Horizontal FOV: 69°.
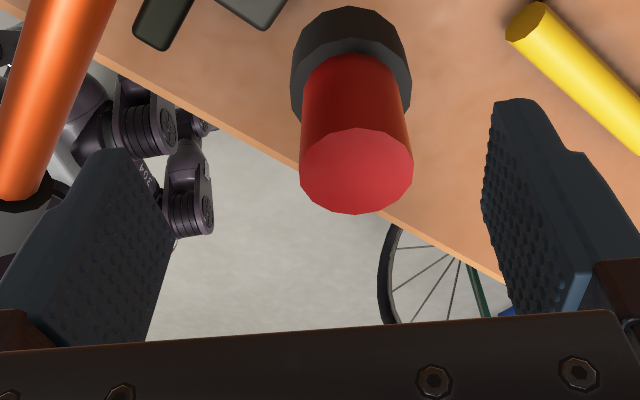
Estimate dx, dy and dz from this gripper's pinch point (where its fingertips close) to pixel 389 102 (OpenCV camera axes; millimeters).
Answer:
(27, -28, 33)

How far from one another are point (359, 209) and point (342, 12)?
8.6 centimetres

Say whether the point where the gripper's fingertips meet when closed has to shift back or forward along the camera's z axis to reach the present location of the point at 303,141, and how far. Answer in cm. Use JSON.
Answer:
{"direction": "forward", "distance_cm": 3.0}

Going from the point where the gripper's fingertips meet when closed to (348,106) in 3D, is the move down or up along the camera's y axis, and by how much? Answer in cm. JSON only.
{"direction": "up", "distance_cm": 2.5}

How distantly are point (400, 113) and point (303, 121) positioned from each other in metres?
0.036

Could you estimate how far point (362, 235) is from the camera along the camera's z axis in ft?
5.937

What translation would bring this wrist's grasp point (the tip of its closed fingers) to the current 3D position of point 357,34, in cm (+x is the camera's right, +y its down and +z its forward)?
(1.7, -5.8, 4.8)

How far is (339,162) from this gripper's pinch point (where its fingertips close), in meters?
0.027

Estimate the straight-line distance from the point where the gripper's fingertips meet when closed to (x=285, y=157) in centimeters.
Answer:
29.8

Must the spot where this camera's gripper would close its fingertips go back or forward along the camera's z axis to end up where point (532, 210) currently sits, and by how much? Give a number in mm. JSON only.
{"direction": "back", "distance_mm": 39}

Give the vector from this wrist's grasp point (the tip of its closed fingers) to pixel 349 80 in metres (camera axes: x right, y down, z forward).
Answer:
(0.013, -0.037, 0.035)

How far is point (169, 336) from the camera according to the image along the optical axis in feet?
7.812

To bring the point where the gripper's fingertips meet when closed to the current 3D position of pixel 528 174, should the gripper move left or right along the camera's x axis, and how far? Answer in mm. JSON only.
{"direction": "right", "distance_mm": 44}

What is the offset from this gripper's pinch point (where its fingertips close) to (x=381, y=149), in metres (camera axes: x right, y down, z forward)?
(0.022, -0.010, 0.020)

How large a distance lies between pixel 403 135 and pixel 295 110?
0.203 feet

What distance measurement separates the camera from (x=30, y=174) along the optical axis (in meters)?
0.306

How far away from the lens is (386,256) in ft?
5.152

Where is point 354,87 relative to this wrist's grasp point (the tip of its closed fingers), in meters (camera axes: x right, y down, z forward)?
(0.014, -0.033, 0.031)

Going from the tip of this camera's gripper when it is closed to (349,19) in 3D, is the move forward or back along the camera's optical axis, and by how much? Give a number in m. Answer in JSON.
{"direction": "forward", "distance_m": 0.057}

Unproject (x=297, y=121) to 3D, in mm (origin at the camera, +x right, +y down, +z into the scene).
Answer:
(-19, -67, 397)
